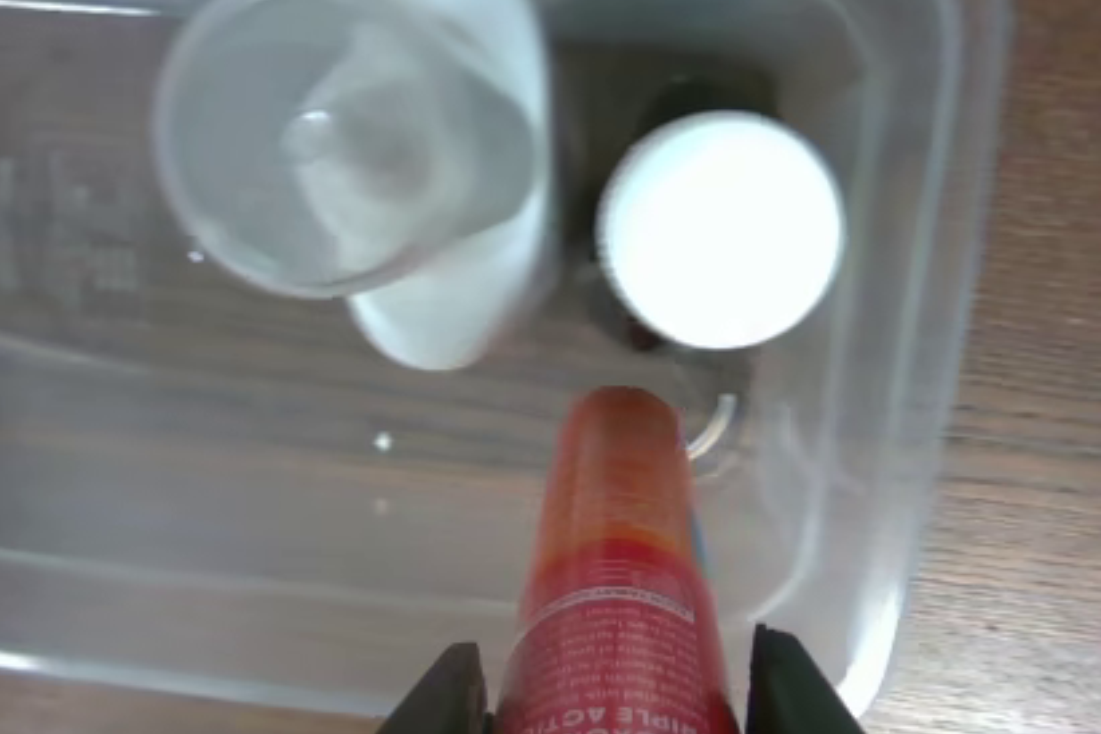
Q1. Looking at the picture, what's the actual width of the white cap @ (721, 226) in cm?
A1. 3.1 cm

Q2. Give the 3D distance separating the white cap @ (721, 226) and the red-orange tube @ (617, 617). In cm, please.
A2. 4.9 cm

